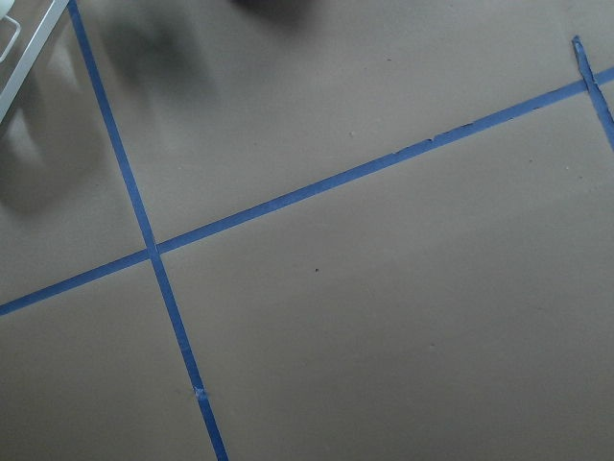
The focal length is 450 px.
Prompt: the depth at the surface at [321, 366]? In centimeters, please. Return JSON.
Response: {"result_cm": 39}

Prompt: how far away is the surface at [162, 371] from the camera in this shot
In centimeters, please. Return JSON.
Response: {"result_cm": 41}

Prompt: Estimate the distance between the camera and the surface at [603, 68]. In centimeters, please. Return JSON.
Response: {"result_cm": 36}

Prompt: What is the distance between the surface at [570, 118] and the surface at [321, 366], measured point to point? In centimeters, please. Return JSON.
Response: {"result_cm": 29}

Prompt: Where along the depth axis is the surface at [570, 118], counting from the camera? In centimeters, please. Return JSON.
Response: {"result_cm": 36}

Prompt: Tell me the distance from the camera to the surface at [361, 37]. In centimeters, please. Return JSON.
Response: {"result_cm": 39}

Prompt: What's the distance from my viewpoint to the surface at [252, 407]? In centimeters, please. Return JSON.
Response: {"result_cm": 39}

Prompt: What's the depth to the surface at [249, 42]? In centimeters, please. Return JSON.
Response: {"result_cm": 41}

